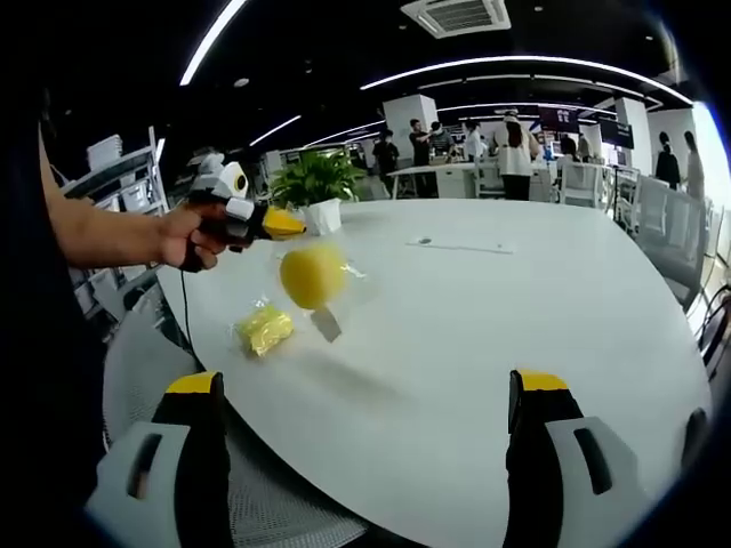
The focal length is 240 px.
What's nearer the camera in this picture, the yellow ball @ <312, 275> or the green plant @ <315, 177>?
yellow ball
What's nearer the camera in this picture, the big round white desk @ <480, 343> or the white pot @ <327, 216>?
big round white desk
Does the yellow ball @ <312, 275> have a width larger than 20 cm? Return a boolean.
false
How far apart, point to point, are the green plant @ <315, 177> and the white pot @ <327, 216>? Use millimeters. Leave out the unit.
161
